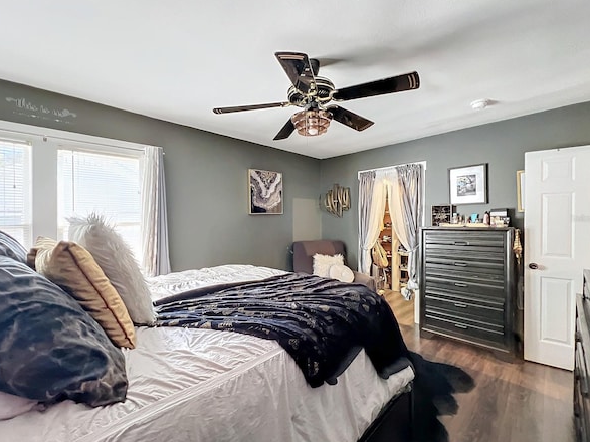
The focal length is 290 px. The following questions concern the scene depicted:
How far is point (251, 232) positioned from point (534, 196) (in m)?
3.25

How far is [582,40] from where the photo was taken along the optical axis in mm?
1873

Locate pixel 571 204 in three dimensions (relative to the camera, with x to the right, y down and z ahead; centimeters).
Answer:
(254, -15, 277)

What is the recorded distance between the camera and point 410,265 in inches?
161

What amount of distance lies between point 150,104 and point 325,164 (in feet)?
10.1

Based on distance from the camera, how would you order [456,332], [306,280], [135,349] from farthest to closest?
[456,332] → [306,280] → [135,349]

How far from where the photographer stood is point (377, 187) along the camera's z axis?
451 cm

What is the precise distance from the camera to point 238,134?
379cm

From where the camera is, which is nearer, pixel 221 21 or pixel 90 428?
pixel 90 428

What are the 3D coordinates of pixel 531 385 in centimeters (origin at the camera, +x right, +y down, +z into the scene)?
(196, 137, 252)

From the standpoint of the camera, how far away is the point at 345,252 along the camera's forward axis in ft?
16.0

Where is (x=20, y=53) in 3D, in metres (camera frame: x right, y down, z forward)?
(-1.86, -1.13, 1.91)

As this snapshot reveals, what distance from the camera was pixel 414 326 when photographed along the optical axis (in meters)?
3.86

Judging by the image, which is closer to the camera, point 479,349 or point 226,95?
point 226,95

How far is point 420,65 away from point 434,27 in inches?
17.0

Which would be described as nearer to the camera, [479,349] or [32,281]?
[32,281]

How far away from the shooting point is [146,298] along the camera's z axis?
1.40 metres

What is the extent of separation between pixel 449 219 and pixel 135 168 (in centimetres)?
376

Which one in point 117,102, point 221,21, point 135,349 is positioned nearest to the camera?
point 135,349

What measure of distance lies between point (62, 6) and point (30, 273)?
1.50 metres

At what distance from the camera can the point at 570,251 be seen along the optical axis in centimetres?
280

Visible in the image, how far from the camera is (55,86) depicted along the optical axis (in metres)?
2.40

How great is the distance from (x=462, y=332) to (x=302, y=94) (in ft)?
9.77
